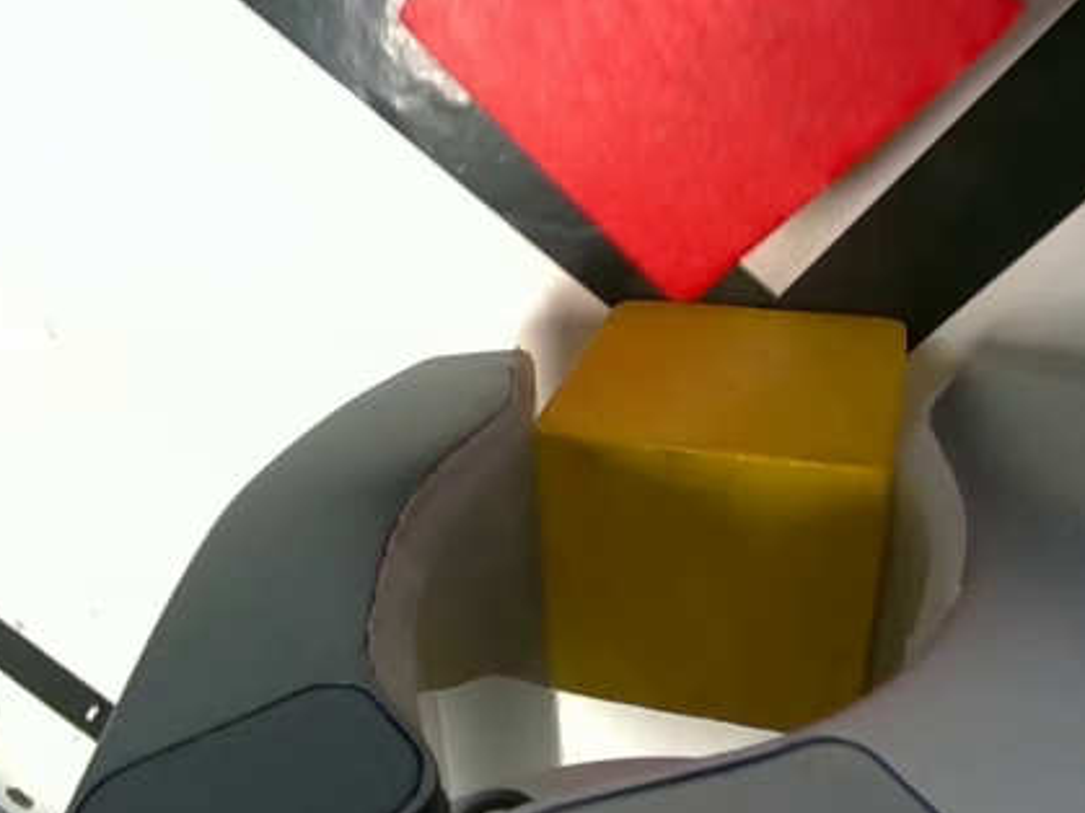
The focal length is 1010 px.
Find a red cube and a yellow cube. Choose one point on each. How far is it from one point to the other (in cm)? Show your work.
Red cube: pixel (710, 22), depth: about 8.7 cm
Yellow cube: pixel (721, 511), depth: about 10.8 cm
Offset across the image: about 4.4 cm
Depth offset = 10.8 - 8.7 = 2.1 cm
Straight-line distance = sqrt(offset across the image^2 + depth offset^2) = sqrt(4.4^2 + 2.1^2) = 4.9 cm
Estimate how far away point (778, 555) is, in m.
0.108
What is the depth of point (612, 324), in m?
0.134
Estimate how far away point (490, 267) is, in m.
0.153
